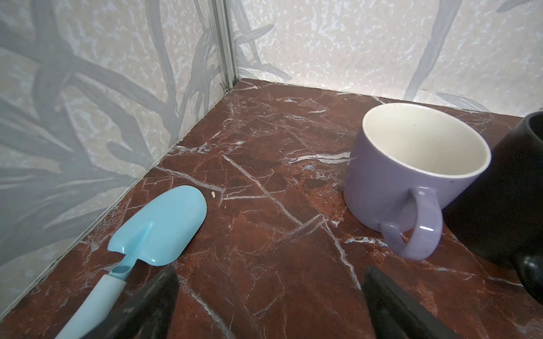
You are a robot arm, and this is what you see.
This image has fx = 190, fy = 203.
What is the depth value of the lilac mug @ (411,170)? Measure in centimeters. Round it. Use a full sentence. The photo places the lilac mug @ (411,170) at a depth of 13 centimeters.
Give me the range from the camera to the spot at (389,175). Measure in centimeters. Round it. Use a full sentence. The distance from the camera to the spot at (389,175) is 14 centimeters.
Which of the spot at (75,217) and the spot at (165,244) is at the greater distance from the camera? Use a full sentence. Between the spot at (165,244) and the spot at (75,217), the one that lies farther from the camera is the spot at (75,217).
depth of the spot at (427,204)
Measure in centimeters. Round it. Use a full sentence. From where the picture was taken, the spot at (427,204) is about 12 centimeters away.
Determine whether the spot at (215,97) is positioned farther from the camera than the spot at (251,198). Yes
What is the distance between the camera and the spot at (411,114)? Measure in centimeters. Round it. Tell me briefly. The spot at (411,114) sits 18 centimeters from the camera.
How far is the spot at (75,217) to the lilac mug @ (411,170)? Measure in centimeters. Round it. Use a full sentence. The lilac mug @ (411,170) lies at a distance from the spot at (75,217) of about 36 centimeters.
